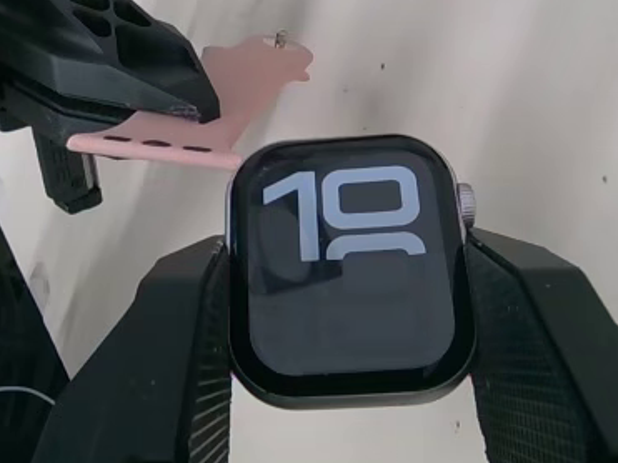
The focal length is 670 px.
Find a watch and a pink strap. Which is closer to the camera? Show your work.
Watch: at (350, 270), depth ≈ 9.4 cm
Pink strap: at (247, 82), depth ≈ 14.9 cm
Comparison: 9.4 < 14.9
Closer: watch
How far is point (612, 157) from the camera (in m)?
0.159
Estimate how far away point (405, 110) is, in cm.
21.7
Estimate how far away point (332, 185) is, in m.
0.099
